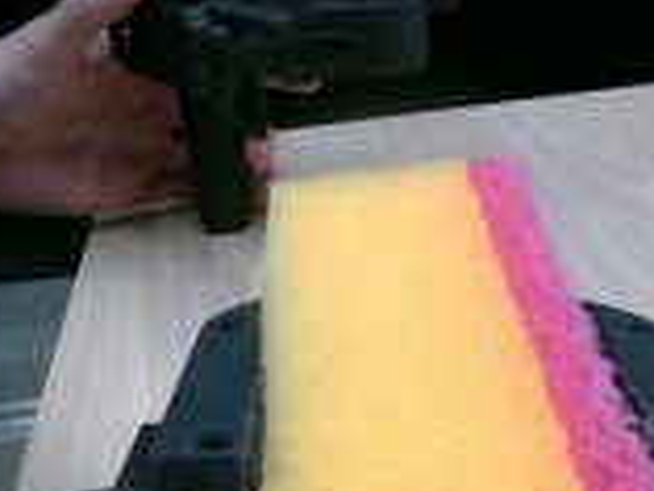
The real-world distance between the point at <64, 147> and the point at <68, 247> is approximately 1.086 metres.
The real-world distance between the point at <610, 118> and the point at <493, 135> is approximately 0.062 metres.
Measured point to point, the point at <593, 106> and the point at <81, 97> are 0.268 metres apart.
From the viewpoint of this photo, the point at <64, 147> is 0.394 metres away.
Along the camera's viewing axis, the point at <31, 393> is 1.423 metres out.
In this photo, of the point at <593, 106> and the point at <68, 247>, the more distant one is the point at <68, 247>.
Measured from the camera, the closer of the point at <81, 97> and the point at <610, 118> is the point at <81, 97>.
